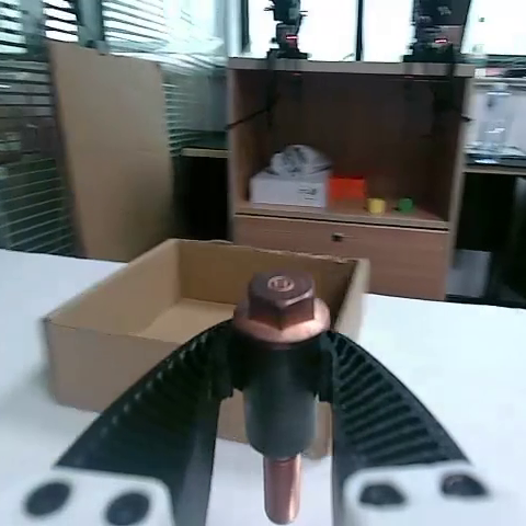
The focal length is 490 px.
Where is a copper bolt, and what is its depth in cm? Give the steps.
Pixel: (282, 471)
Endpoints: (264, 489), (299, 489)
Size in pixels = 299 - 264 = 35 px
Actual size ≈ 1.0 cm
Depth = focal length · actual size / size in pixels = 490 · 1.0 / 35 = 14.0 cm
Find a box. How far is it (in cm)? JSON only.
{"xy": [178, 287], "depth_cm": 40.2}
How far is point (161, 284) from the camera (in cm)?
38.1
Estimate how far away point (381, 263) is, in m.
1.253
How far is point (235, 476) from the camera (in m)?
0.219
